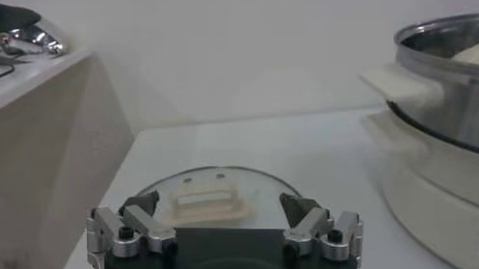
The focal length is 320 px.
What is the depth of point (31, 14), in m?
0.607
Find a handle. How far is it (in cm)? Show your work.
Pixel: (402, 87)
Edge pixels: (367, 71), (439, 103)
Apparent size = sqrt((439 - 367)**2 + (103 - 71)**2) = 79 px
Actual size ~ 7.9 cm
Depth = focal length * actual size / apparent size = 320 * 7.9 / 79 = 32.0 cm
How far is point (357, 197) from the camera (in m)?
0.449
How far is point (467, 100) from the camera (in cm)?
26.0
